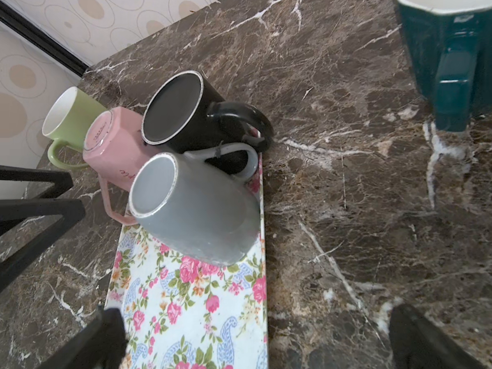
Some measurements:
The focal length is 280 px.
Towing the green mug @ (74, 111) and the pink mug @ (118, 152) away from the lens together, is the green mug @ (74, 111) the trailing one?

no

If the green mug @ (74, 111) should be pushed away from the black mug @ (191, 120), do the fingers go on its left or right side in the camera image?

right

